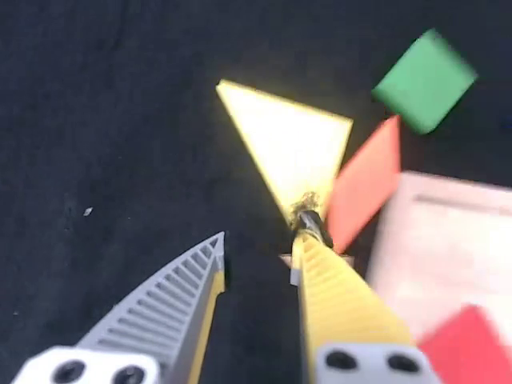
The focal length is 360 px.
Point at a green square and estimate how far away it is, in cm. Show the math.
Position in the image: (426, 83)
Edge pixels: (400, 59), (453, 105)
Size in the image = sqrt((453 - 400)^2 + (105 - 59)^2) = 70 px
Physical size: about 3.6 cm
Depth = focal length * physical size / size in the image = 360 * 3.6 / 70 = 18.5 cm
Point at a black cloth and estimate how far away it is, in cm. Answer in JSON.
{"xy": [118, 128], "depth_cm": 17.8}
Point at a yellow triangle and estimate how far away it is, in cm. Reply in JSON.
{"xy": [296, 142], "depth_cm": 17.8}
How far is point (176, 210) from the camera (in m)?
0.182
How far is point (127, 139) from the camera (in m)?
0.178
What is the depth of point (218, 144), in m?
0.182
